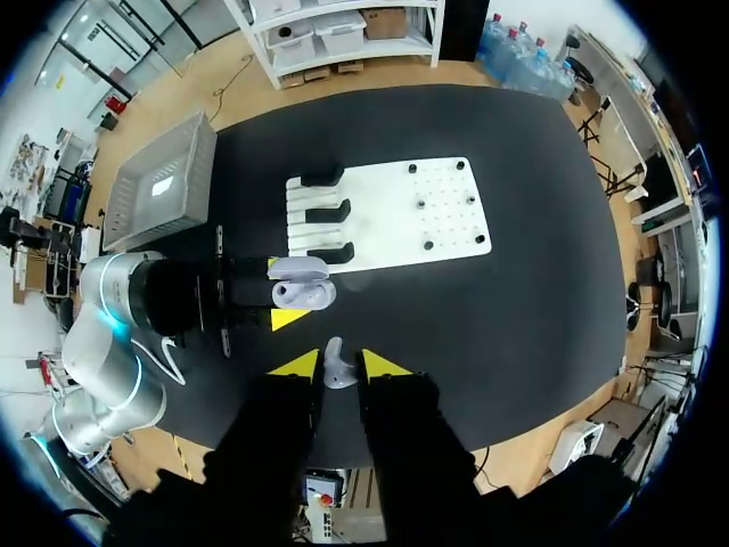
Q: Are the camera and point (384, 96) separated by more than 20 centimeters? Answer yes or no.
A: yes
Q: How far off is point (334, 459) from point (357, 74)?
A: 189.5 centimeters
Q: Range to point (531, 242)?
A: 30.3 centimeters
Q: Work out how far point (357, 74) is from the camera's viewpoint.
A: 126.6 centimeters
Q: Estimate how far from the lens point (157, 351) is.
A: 36.5 centimeters
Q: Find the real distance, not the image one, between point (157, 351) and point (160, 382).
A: 7.4 centimeters
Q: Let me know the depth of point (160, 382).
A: 35.7 centimeters
